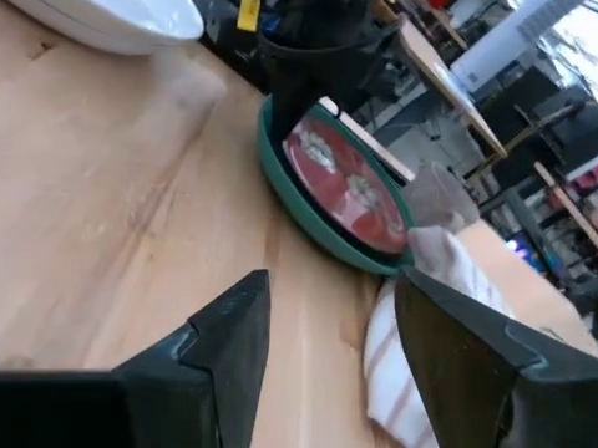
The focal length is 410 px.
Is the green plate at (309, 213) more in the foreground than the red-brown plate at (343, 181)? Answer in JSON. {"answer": true}
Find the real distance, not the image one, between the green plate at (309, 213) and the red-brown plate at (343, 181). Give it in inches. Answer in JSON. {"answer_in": 4.2}
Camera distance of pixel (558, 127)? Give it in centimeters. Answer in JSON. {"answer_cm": 329.6}
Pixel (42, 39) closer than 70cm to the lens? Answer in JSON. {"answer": true}
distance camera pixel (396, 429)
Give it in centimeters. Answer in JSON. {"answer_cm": 30.6}
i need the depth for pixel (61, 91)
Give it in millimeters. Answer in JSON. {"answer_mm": 283}
